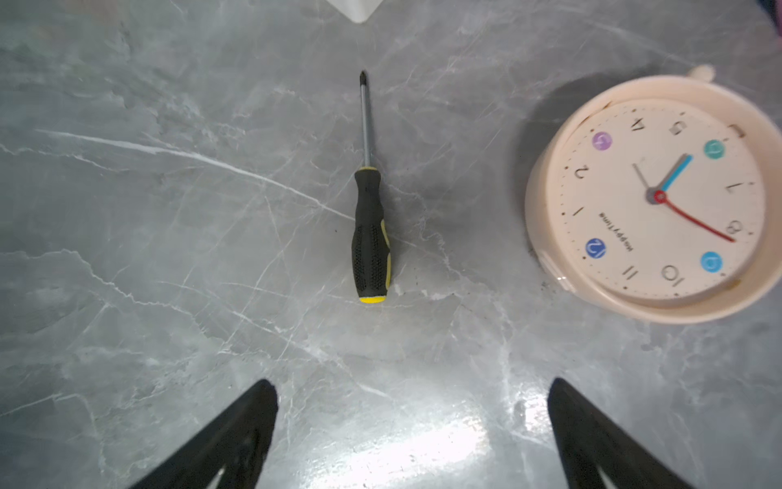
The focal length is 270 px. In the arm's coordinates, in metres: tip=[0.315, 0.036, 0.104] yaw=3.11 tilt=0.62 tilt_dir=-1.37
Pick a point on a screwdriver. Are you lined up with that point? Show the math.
Screwdriver: at (370, 238)
Going straight down, the gripper lands at: (426, 335)
Error right in the image ≈ -0.031 m
Error up in the image ≈ 0.058 m
Image right, in the arm's axes = (cos(yaw), sin(yaw)) = (cos(3.11), sin(3.11)) = (-1.000, 0.032)
Image up, in the arm's axes = (-sin(yaw), cos(yaw)) = (-0.032, -1.000)
Move = error right * image right + error up * image up = -0.031 * (-1.000, 0.032) + 0.058 * (-0.032, -1.000) = (0.029, -0.059) m
Goal = tip + move = (0.315, 0.036) + (0.029, -0.059) = (0.344, -0.023) m
Length of the move = sqrt(0.029^2 + (-0.059)^2) = 0.066 m
Lined up (within 0.02 m)? 0.066 >= 0.02, so no
